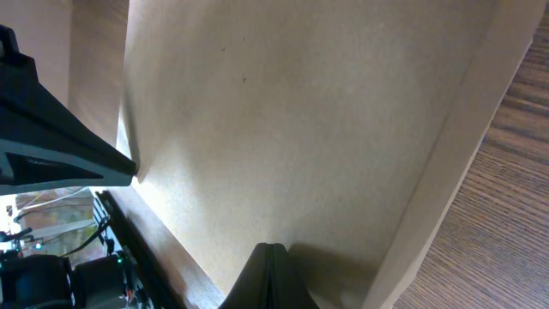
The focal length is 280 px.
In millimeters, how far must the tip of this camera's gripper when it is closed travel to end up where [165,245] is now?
333

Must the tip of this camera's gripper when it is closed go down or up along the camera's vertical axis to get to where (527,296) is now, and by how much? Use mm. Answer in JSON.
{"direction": "down", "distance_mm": 32}

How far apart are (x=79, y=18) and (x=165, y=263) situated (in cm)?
58.3

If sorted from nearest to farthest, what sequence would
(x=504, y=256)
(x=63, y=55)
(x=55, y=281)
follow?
(x=504, y=256) → (x=55, y=281) → (x=63, y=55)

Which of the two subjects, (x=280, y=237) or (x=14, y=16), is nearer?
(x=280, y=237)

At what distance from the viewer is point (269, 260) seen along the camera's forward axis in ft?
0.26

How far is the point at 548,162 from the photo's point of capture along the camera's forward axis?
123 millimetres

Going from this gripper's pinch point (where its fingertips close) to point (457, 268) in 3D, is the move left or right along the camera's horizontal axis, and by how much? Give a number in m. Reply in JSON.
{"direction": "right", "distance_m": 0.100}

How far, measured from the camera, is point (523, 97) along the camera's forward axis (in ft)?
0.42

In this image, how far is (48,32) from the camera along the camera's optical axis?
0.67 meters

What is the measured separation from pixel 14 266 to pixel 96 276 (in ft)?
0.30

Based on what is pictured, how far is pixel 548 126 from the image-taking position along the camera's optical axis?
122mm

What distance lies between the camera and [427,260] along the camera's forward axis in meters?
0.16

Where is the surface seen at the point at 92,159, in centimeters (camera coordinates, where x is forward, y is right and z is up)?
(15.6, -10.1, -0.3)

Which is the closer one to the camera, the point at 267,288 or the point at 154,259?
the point at 267,288

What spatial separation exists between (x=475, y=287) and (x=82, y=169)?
0.23 metres

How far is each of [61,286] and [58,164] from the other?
274mm

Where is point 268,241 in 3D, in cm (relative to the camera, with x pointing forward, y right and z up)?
(11.6, -0.1, -3.7)

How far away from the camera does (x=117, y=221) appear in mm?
485

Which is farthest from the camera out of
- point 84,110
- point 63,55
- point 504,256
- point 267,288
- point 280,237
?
point 63,55

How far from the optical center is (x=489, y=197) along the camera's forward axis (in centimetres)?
13.7

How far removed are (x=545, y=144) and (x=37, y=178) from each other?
262 mm

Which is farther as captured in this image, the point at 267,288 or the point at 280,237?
the point at 280,237

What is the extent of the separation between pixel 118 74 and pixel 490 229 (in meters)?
0.52

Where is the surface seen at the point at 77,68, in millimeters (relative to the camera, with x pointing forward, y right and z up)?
(650, -459, 201)

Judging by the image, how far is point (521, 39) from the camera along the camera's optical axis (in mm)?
120

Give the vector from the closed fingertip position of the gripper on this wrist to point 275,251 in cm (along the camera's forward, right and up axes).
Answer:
(-1.1, 0.1, 0.6)
